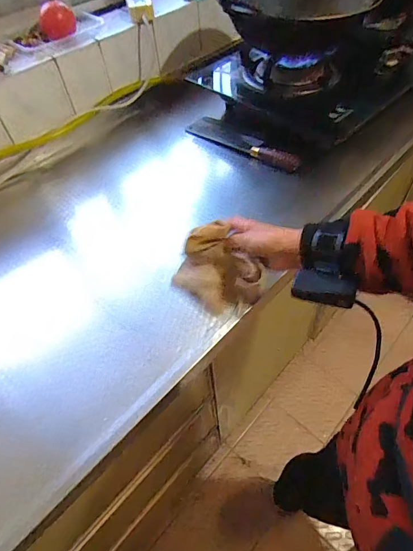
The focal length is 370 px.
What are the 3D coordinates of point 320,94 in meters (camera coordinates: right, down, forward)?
(0.232, -0.367, 0.733)

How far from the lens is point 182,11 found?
2.749ft

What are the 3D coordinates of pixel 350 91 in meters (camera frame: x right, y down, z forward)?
(0.297, -0.380, 0.743)

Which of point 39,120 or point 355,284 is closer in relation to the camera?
point 355,284

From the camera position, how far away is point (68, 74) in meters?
0.76

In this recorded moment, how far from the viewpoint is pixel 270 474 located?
3.508 feet

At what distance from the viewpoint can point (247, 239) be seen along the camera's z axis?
0.48 m

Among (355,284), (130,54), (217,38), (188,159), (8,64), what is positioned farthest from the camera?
(188,159)

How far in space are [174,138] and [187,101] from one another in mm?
129

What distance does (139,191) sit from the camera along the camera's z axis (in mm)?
1173

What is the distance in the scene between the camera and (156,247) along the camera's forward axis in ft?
4.18

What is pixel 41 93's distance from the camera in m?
0.74

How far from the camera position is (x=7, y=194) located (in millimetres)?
801

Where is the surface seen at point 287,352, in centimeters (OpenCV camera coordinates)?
(26.4, 24.8, 118.6)

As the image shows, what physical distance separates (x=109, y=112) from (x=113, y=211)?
386 millimetres

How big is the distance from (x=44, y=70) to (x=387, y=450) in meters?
0.84

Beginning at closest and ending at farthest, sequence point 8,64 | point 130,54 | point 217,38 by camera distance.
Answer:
point 8,64 < point 130,54 < point 217,38

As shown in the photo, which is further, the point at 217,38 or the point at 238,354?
the point at 238,354

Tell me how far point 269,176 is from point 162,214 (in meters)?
0.56

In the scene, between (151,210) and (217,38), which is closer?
(217,38)

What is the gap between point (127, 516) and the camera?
85.9 centimetres

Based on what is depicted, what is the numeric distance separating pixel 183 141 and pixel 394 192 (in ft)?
2.03

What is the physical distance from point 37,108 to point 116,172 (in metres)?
0.36
